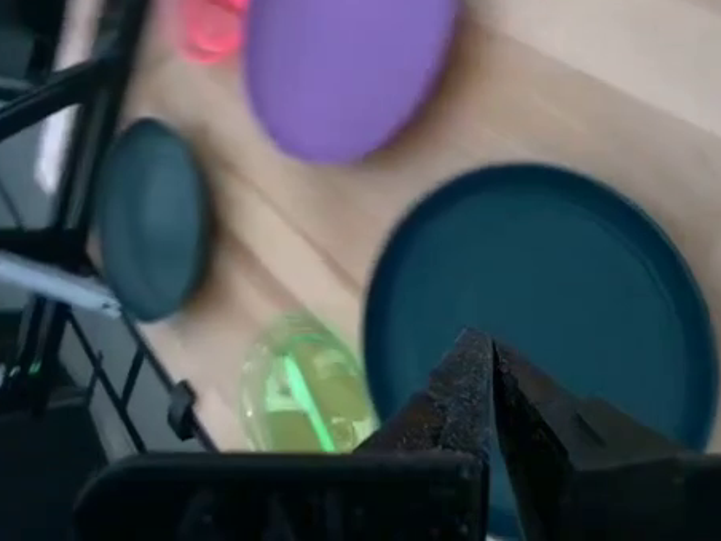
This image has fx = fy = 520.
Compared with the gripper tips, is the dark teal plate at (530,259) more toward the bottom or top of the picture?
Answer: top
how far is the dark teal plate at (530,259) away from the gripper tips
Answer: 177 mm
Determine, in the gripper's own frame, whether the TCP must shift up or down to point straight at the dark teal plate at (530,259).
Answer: down
